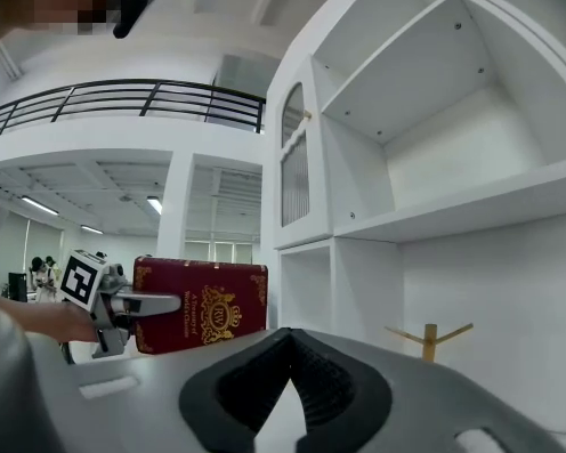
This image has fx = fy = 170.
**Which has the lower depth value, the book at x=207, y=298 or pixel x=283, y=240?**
The book at x=207, y=298.

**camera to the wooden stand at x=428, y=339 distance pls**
189 mm.

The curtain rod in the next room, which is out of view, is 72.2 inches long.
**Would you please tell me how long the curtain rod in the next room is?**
The curtain rod in the next room is 72.2 inches long.

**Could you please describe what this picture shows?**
A gripper on the left holds a dark red book with gold decoration beside a white shelving unit, in a large white room with a railed upper level.

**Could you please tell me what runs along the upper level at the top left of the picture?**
A black railing

